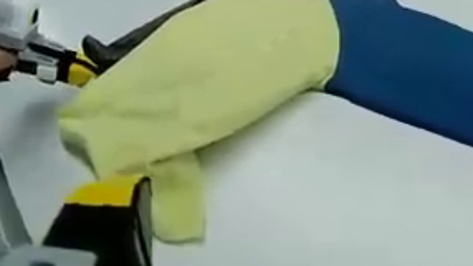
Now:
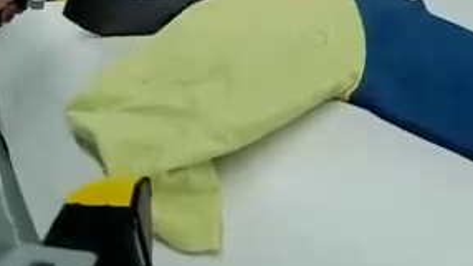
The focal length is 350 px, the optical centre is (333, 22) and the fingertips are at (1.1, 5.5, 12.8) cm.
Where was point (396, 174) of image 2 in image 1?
[373, 155]
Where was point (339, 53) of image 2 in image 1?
[314, 48]
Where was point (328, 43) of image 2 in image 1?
[303, 40]
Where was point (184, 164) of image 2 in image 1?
[166, 156]
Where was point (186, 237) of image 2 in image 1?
[169, 226]
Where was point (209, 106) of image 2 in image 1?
[190, 105]
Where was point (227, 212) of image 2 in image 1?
[210, 200]
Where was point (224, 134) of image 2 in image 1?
[205, 128]
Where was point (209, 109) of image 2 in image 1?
[190, 108]
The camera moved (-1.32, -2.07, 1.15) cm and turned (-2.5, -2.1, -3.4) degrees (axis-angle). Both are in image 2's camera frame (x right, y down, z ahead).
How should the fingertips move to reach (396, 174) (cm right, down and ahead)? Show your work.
Match in image 1: (373, 155)
Lens distortion: too large to triangulate
Estimated depth ≈ 23.2 cm
Right of the camera ≈ 4.5 cm
Down from the camera ≈ 10.9 cm
Offset = (right, down, depth) − fingertips = (4.5, 10.9, 23.2) − (1.1, 5.5, 12.8) = (3.4, 5.4, 10.4) cm
Between the fingers? no
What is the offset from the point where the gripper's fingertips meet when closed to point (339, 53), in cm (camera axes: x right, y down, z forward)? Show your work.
Match in image 1: (314, 48)
Lens distortion: small
With the camera's turn undone = (314, 48) rotated by (2.5, 2.1, 3.4) degrees = (326, 32)
Parallax in y = 32 − 53 = -21 px
Pixels from centre = 32 − 22 = 10 px
Depth = (focal length × move down − pixels from centre × move ahead) / parallax = (350 × (-2.07) − 10 × 1.15) / (-21) = (-724.5 − 11.5) / (-21) = -736 / (-21) = 35.0 cm
Right of the camera = (x − centre x) × depth / focal length = (339 − 333) × 35.0 / 350 = 0.6 cm
Down from the camera = (y − centre y) × depth / focal length = (53 − 22) × 35.0 / 350 = 3.1 cm
Offset = (right, down, depth) − fingertips = (0.6, 3.1, 35.0) − (1.1, 5.5, 12.8) = (-0.5, -2.4, 22.2) cm
Between the fingers? no
